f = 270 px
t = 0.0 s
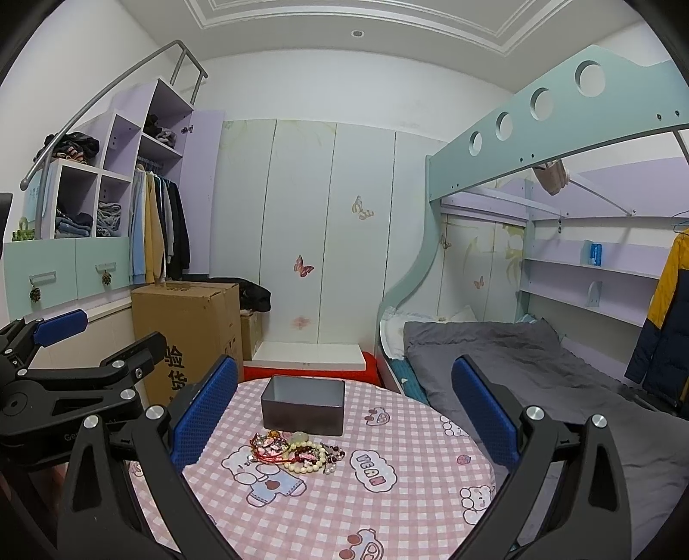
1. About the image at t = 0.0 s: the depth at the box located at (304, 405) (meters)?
Approximately 0.40 meters
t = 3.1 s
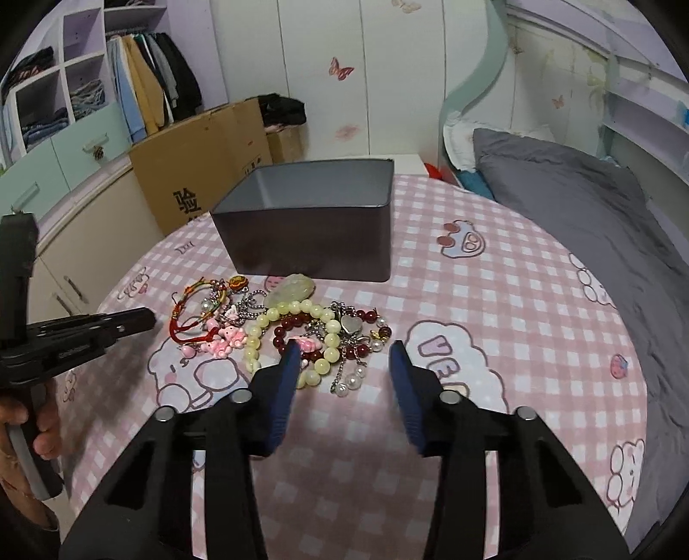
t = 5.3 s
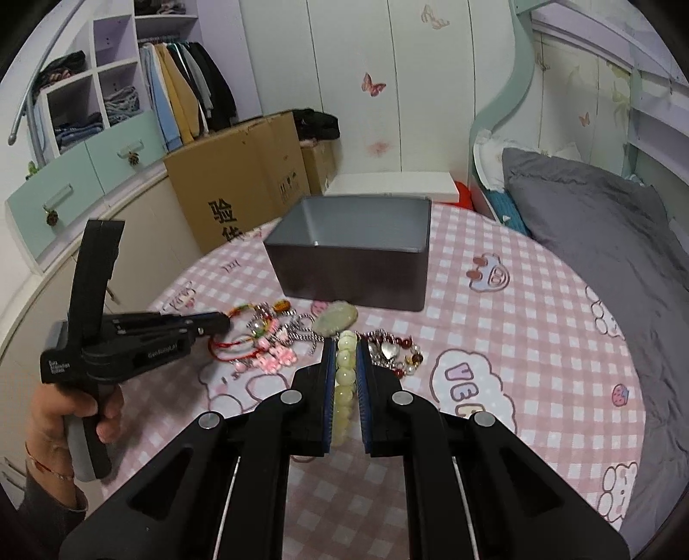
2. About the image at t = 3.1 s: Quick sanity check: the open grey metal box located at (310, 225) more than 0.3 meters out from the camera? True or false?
False
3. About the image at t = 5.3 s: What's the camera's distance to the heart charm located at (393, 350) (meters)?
Approximately 0.20 meters
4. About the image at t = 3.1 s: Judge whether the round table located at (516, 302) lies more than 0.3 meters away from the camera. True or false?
False
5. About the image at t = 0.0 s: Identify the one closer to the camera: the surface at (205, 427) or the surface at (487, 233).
The surface at (205, 427)
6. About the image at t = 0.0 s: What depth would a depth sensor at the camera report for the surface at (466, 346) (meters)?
Approximately 1.31 meters
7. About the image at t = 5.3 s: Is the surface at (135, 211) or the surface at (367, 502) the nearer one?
The surface at (367, 502)
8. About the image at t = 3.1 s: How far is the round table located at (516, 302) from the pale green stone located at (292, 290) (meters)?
Approximately 0.18 meters
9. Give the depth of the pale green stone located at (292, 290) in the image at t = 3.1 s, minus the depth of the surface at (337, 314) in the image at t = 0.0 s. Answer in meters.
-1.49 meters
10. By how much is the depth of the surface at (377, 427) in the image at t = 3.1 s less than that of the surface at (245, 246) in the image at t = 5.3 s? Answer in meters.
0.23 meters
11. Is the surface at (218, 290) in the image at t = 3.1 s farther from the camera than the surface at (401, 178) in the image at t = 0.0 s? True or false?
False
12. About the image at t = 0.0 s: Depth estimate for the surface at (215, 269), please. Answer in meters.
Approximately 1.58 meters
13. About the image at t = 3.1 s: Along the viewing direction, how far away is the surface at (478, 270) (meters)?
Approximately 0.21 meters
